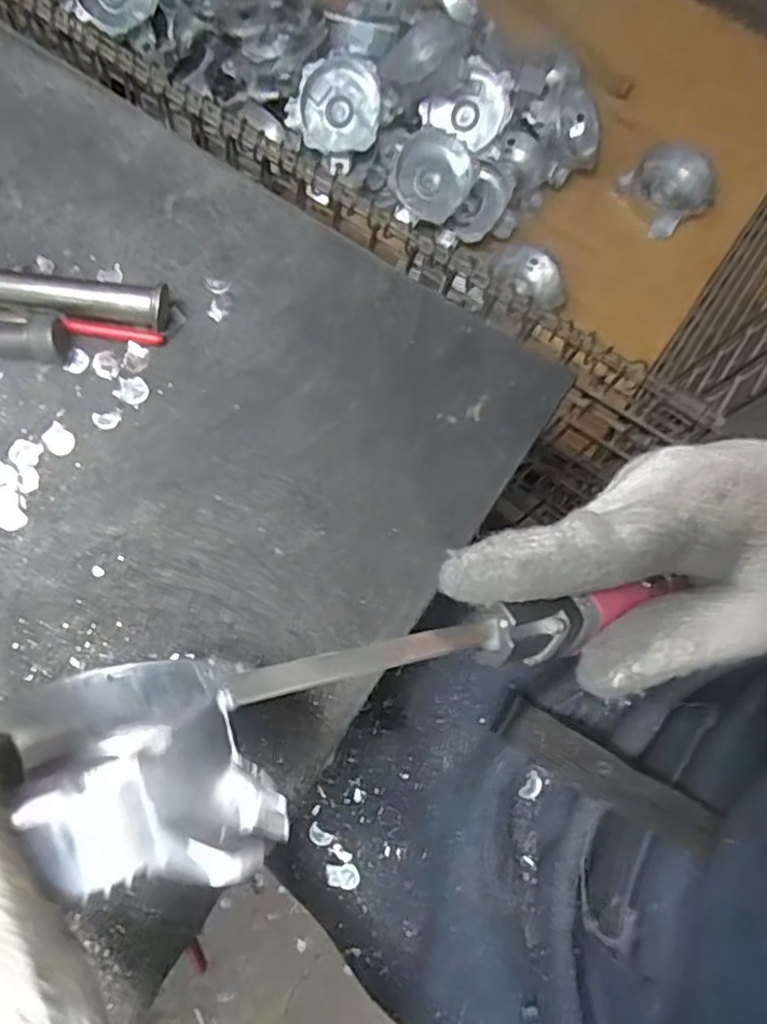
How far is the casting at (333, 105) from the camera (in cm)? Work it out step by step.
Edge pixels: (344, 51), (344, 174)
True size: about 19.2 cm
Size in pixels = 174 - 51 = 123 px
Focal length: about 640 px
Distance from the camera = focal length * true size / size in pixels = 640 * 19.2 / 123 = 99.9 cm
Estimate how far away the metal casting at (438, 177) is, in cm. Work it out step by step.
Edge pixels: (454, 137), (410, 220)
True size: about 14.7 cm
Size in pixels = sqrt((454 - 410)^2 + (220 - 137)^2) = 94 px
Distance from the camera = focal length * true size / size in pixels = 640 * 14.7 / 94 = 100.1 cm
